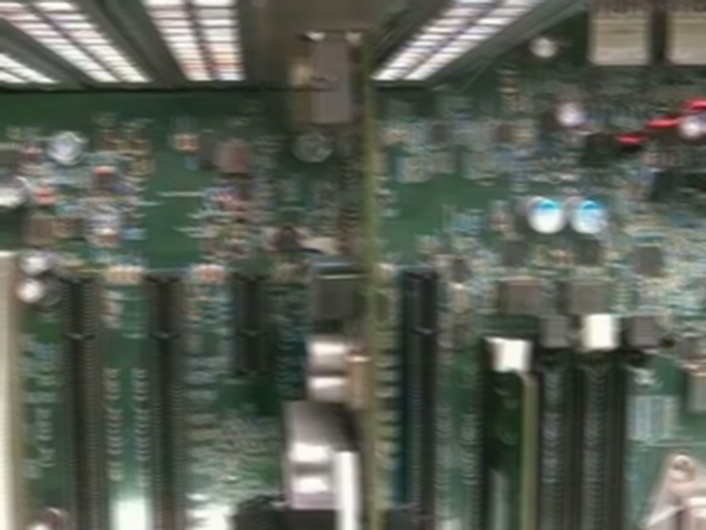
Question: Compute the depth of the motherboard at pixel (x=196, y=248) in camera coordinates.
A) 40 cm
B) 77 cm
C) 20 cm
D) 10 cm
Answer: C

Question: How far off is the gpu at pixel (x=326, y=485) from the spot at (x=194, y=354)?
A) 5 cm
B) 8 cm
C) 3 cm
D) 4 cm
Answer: B

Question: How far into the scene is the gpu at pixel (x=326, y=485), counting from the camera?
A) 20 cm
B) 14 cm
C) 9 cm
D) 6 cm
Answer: B

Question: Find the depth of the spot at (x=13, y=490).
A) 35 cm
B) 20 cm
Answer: B

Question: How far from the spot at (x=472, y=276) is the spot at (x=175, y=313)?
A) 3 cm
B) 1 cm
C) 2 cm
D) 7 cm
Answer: D

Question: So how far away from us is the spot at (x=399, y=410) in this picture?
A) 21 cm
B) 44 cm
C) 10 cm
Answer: A

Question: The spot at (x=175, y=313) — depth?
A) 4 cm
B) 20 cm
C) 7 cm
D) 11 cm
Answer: B

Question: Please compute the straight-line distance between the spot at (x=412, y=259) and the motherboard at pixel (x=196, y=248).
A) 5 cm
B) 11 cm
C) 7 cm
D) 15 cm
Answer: A

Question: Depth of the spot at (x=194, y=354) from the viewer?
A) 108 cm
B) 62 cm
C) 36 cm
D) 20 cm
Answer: D

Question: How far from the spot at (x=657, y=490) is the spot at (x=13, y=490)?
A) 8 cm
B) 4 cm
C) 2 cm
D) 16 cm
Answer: D

